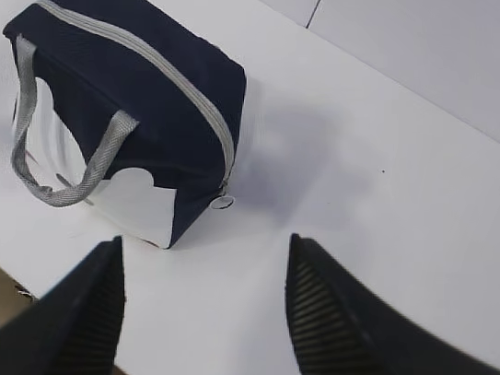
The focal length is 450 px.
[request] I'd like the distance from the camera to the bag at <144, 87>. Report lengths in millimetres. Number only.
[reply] 357
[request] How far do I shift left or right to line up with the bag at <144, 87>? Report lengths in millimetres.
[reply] left by 43
